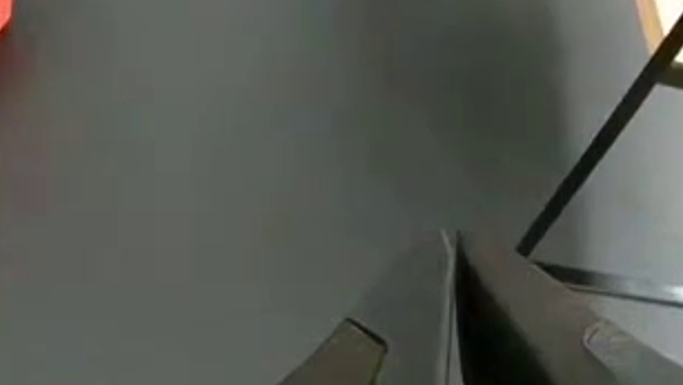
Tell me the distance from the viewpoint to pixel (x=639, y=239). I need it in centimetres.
38.1
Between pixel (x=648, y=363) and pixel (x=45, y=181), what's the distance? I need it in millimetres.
315
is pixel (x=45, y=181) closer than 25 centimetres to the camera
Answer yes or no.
No
